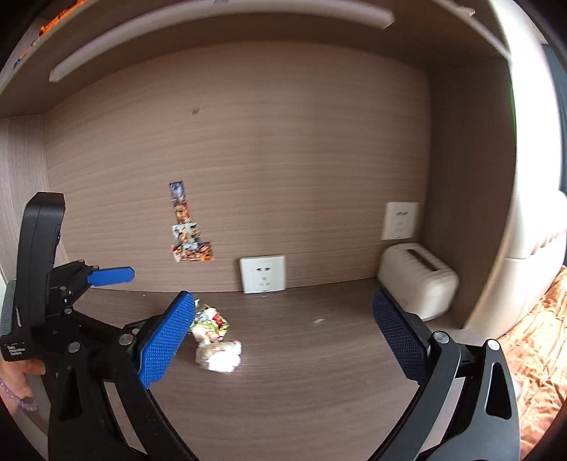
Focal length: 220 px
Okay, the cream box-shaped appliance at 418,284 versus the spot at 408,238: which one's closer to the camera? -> The cream box-shaped appliance at 418,284
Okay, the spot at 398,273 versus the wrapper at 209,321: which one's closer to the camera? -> The wrapper at 209,321
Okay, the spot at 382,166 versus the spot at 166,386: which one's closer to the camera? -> The spot at 166,386
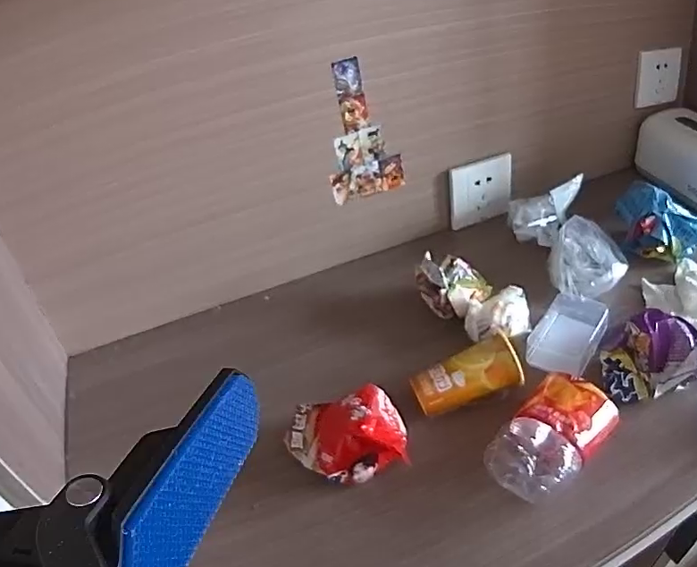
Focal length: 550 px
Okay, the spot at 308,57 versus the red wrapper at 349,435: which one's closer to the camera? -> The red wrapper at 349,435
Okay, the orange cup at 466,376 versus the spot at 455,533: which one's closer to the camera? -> The spot at 455,533
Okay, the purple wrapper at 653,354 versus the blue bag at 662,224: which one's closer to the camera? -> The purple wrapper
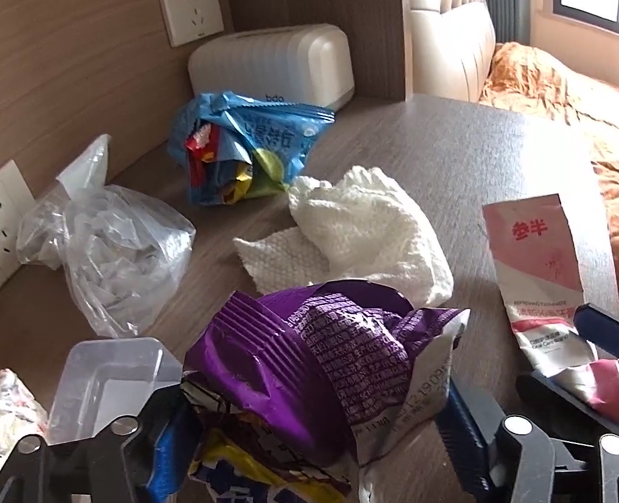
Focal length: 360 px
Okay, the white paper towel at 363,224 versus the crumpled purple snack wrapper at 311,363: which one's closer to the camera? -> The crumpled purple snack wrapper
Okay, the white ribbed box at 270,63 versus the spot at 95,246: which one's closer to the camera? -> The spot at 95,246
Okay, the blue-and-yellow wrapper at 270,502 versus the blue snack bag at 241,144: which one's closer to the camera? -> The blue-and-yellow wrapper
